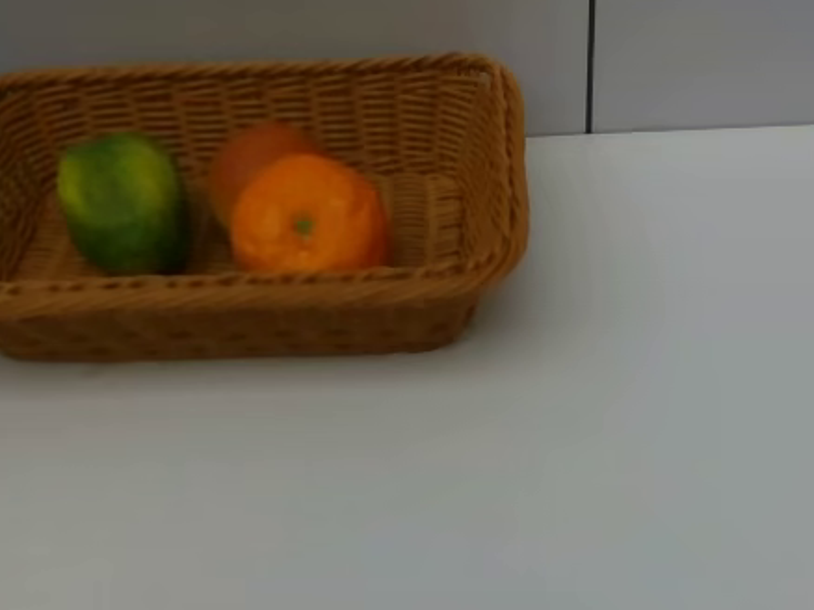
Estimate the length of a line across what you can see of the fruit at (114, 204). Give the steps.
True size ≈ 5.8 cm
Edges: (63, 209), (187, 199)
Size in the image = √((187 − 63)² + (209 − 199)²) = 124 px
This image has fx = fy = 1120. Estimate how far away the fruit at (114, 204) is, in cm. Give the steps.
Distance from the camera = focal length × true size ÷ size in the image = 1120 × 5.8 ÷ 124 = 52.4 cm
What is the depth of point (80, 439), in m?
0.525
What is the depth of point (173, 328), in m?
0.520
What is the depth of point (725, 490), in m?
0.484
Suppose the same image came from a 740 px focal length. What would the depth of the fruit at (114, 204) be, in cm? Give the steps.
Distance from the camera = focal length × true size ÷ size in the image = 740 × 5.8 ÷ 124 = 34.6 cm
